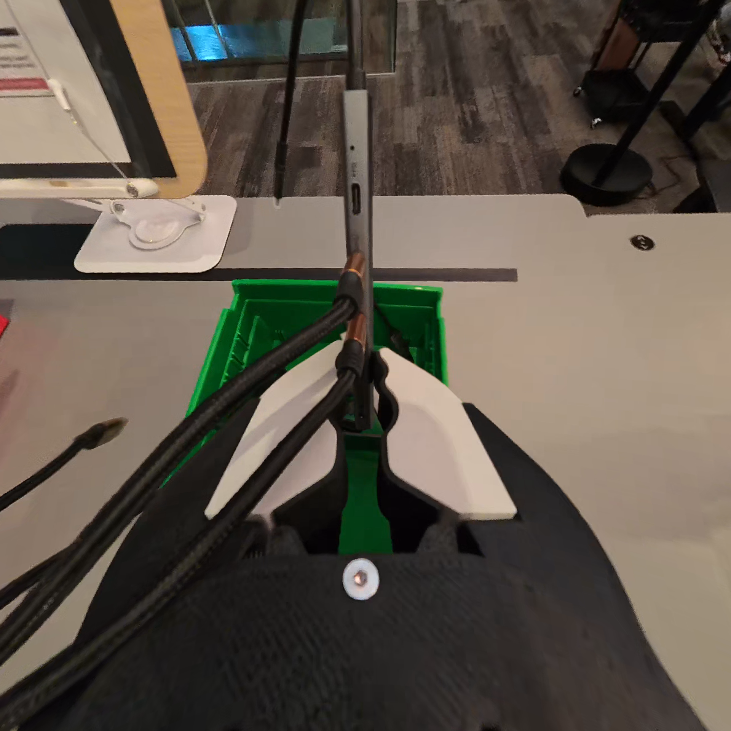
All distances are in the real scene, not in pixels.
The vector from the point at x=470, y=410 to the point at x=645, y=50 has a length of 2.364 meters.
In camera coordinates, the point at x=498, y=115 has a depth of 1.837 meters.
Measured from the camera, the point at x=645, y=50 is 1.426 meters away.
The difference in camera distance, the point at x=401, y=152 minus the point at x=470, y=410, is 1.634 meters.
